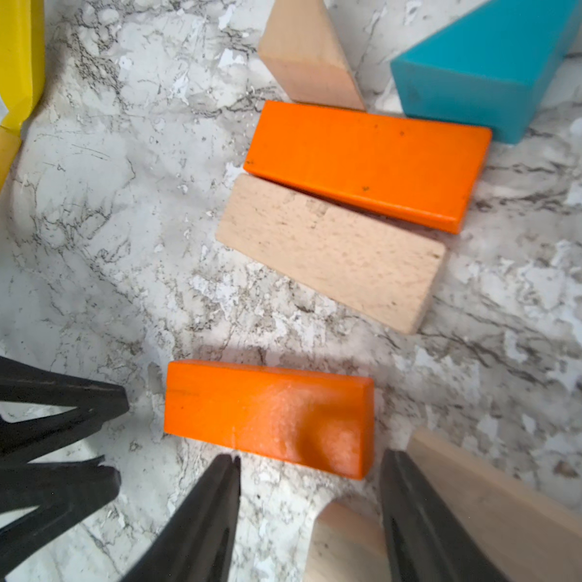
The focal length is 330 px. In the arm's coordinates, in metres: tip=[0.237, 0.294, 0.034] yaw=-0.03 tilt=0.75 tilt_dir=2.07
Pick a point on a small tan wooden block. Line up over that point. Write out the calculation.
Small tan wooden block: at (368, 263)
Going straight down, the gripper lands at: (316, 463)
Offset right in the picture ≈ 0.018 m
Offset up in the picture ≈ 0.060 m
Picture right, in the arm's axes = (cos(yaw), sin(yaw)) = (cos(-0.03), sin(-0.03)) = (1.000, -0.030)
Picture up, in the arm's axes = (-sin(yaw), cos(yaw)) = (0.030, 1.000)
Move = offset right × picture right + offset up × picture up = 0.018 × (1.000, -0.030) + 0.060 × (0.030, 1.000) = (0.020, 0.059) m
New position = tip + move = (0.237, 0.294) + (0.020, 0.059) = (0.257, 0.353) m
Length of the move = √(0.020² + 0.059²) = 0.062 m
Lined up to begin with (within 0.02 m)? 0.062 ≥ 0.02, so no
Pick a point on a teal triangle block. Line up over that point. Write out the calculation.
Teal triangle block: at (475, 75)
Going straight down, the gripper lands at: (316, 463)
Offset right in the picture ≈ 0.051 m
Offset up in the picture ≈ 0.101 m
Picture right, in the arm's axes = (cos(yaw), sin(yaw)) = (cos(-0.03), sin(-0.03)) = (1.000, -0.030)
Picture up, in the arm's axes = (-sin(yaw), cos(yaw)) = (0.030, 1.000)
Move = offset right × picture right + offset up × picture up = 0.051 × (1.000, -0.030) + 0.101 × (0.030, 1.000) = (0.054, 0.099) m
New position = tip + move = (0.237, 0.294) + (0.054, 0.099) = (0.291, 0.393) m
Length of the move = √(0.054² + 0.099²) = 0.113 m
Lined up to begin with (within 0.02 m)? 0.113 ≥ 0.02, so no
